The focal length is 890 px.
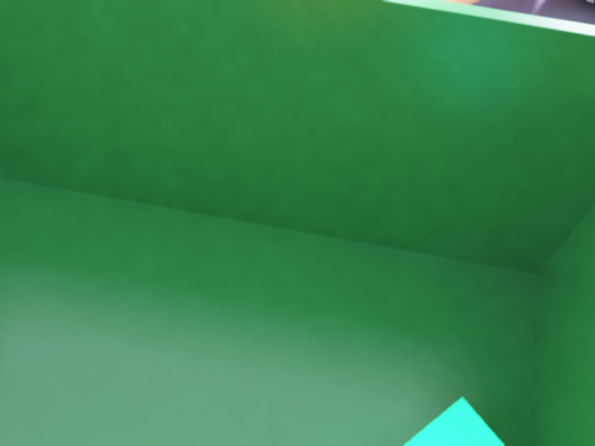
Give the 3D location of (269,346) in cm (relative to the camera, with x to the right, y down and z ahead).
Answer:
(-1.6, 7.0, 50.5)

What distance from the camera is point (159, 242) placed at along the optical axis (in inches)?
20.78

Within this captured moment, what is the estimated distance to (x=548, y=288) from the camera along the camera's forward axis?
0.507m

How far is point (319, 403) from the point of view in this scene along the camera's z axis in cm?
49.3

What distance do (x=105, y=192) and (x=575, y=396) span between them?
0.939ft

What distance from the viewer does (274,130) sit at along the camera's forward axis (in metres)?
0.438

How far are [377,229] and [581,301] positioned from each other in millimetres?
123

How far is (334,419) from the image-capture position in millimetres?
490

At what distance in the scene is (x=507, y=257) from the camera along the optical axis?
1.712 ft

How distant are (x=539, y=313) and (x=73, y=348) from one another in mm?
265

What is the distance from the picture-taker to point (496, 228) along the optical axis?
49.3cm

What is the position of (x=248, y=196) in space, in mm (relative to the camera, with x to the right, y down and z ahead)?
(-28, -15, 506)

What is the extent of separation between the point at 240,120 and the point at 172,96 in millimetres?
35

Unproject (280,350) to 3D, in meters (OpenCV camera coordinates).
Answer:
(-0.010, 0.072, 0.504)

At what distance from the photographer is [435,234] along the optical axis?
1.675ft

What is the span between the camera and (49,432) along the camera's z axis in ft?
1.561
